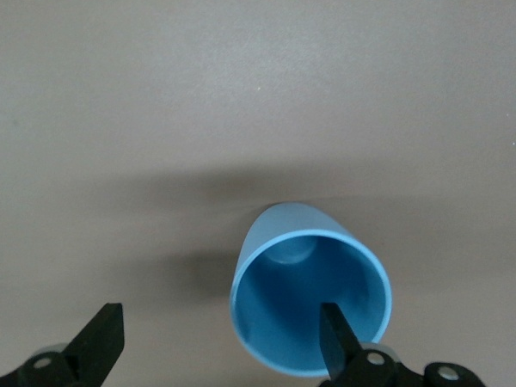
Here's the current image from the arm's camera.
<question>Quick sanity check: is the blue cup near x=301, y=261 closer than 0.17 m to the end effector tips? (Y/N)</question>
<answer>Y</answer>
